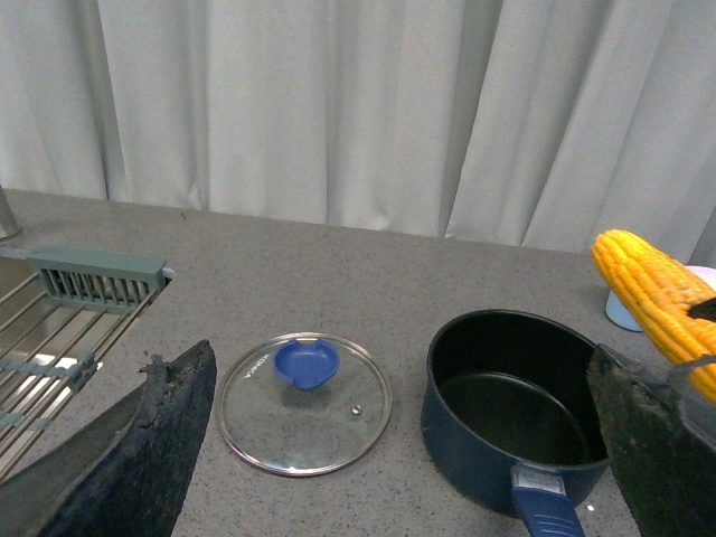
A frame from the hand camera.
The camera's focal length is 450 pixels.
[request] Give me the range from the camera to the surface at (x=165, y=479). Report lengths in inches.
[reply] 3.1 in
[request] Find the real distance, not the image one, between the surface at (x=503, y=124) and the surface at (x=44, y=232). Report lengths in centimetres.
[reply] 70.9 cm
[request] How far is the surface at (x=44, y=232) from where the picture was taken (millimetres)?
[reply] 689 mm
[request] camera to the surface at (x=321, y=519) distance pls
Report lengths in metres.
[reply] 0.343 m
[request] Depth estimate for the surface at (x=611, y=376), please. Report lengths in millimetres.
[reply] 90 mm
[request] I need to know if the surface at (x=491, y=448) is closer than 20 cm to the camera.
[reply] no
